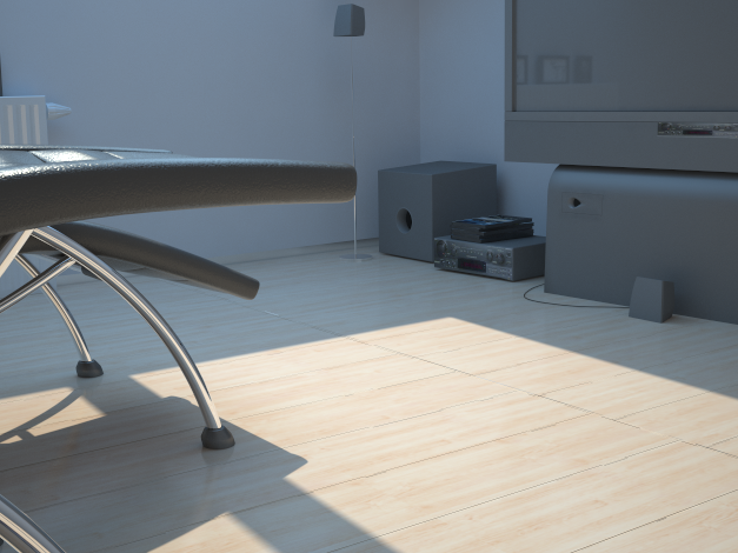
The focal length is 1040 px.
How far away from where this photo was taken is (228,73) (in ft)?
15.5

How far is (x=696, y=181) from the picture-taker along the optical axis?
3.58 metres

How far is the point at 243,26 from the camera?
4.73m

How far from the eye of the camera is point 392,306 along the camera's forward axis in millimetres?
3852

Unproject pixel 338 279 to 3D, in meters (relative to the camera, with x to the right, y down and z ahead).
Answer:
(-0.13, 0.01, 4.42)

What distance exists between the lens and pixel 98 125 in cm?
438

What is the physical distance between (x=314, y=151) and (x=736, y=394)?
2786 mm

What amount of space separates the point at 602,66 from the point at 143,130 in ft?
6.44

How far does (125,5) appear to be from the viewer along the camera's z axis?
14.4 ft

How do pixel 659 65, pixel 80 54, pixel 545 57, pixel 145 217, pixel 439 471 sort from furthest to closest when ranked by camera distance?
pixel 145 217 > pixel 80 54 > pixel 545 57 > pixel 659 65 > pixel 439 471

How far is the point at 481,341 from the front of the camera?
3.30 meters

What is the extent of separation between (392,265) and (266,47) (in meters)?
1.17

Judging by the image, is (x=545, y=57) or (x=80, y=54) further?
(x=80, y=54)

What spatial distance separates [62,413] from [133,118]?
215 centimetres

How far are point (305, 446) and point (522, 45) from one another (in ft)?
7.43

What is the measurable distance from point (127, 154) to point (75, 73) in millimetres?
2768

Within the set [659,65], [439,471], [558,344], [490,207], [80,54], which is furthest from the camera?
[490,207]

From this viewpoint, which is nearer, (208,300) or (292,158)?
(208,300)

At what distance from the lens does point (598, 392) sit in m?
2.75

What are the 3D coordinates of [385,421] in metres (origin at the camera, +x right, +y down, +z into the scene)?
(0.04, 0.35, 2.52)

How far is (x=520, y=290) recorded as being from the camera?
413 cm

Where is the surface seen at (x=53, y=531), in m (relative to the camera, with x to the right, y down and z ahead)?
(-0.58, 0.47, 1.90)
